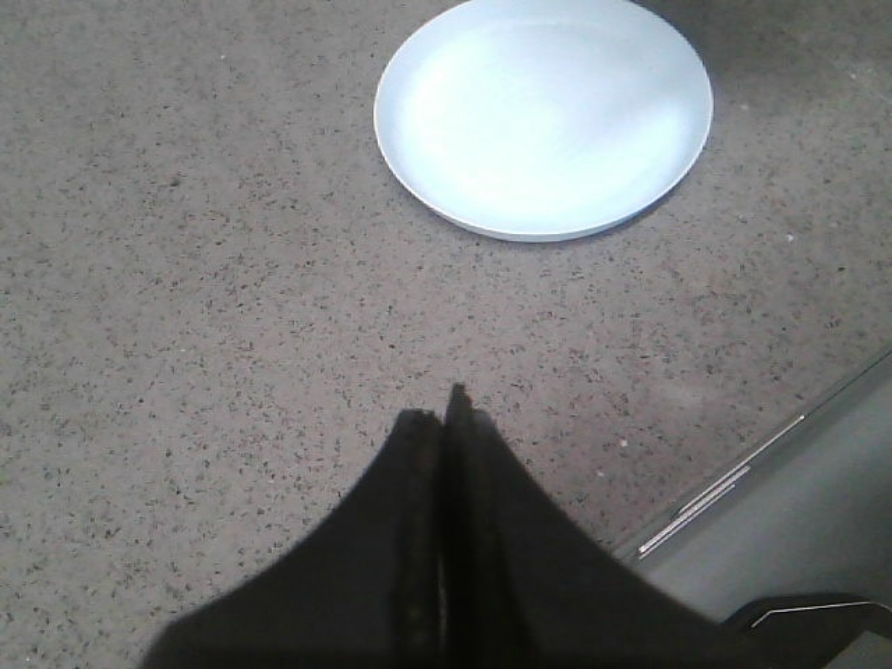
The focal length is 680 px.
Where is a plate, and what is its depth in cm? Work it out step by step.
Pixel: (537, 119)
Edge pixels: (375, 120), (710, 120)
Span in the image = 710 - 375 = 335 px
True span ≈ 18.1 cm
Distance from the camera = focal length · true span / span in the image = 680 · 18.1 / 335 = 36.7 cm
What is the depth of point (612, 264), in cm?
33.9
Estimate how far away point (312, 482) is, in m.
0.302
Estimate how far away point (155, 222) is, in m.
0.384
